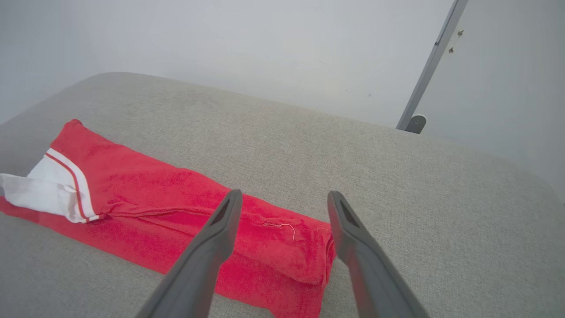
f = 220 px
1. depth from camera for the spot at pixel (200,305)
6.1 centimeters
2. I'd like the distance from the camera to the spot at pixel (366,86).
59.6 centimeters
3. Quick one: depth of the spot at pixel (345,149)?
36.2 centimeters
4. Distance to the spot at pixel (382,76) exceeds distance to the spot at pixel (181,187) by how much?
27.3 centimeters
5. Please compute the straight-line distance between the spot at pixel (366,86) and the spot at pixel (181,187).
53.3 centimeters
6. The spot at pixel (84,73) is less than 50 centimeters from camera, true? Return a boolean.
False
